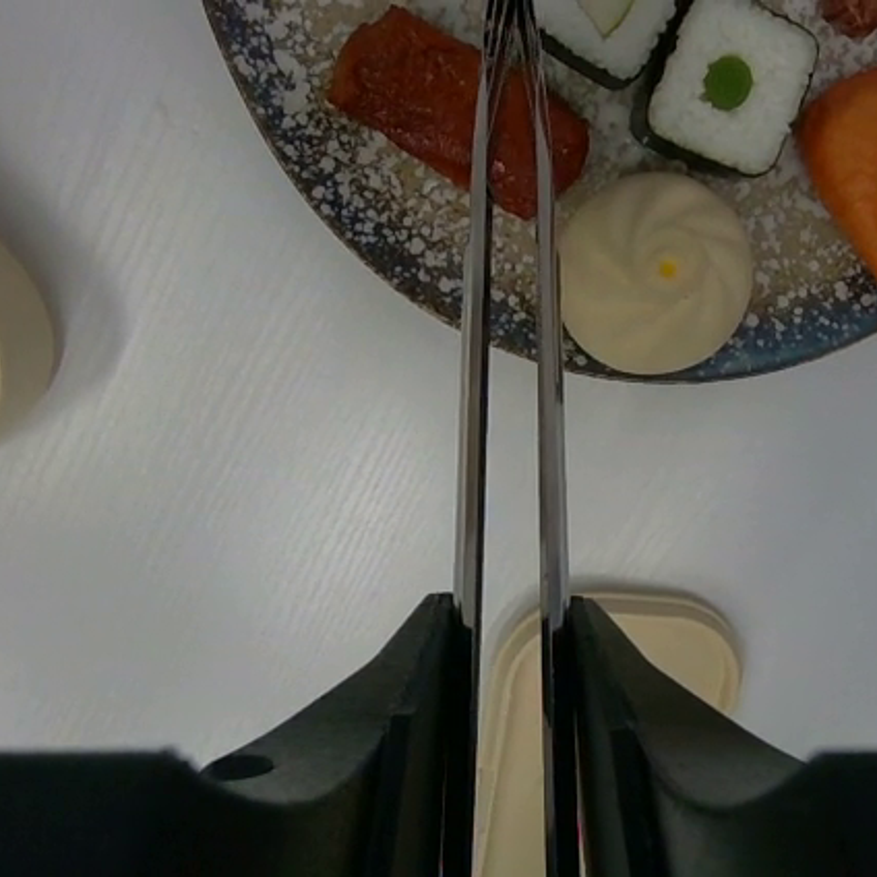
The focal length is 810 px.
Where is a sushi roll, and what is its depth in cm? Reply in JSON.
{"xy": [720, 108], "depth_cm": 22.5}
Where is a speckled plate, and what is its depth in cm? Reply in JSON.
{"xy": [389, 207], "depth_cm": 24.4}
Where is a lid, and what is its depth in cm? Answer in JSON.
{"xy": [679, 631], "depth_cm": 31.5}
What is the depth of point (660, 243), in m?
0.222
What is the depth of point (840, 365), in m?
0.287
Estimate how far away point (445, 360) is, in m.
0.276
